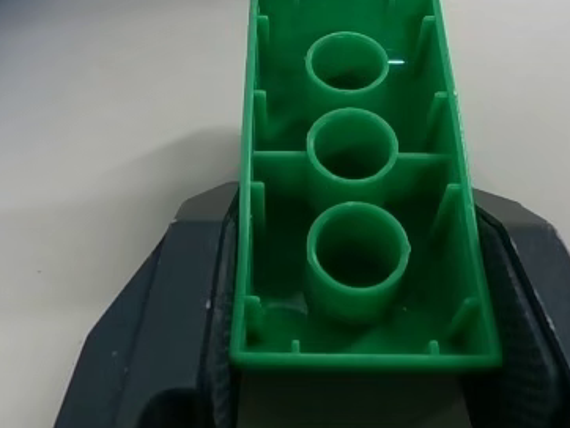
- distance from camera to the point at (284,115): 3.7 in.
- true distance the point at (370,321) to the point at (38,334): 2.0 in.
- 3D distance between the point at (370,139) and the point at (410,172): 0.3 in.
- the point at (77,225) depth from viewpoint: 4.2 in.
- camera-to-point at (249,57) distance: 3.3 in.
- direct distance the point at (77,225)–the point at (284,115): 1.6 in.
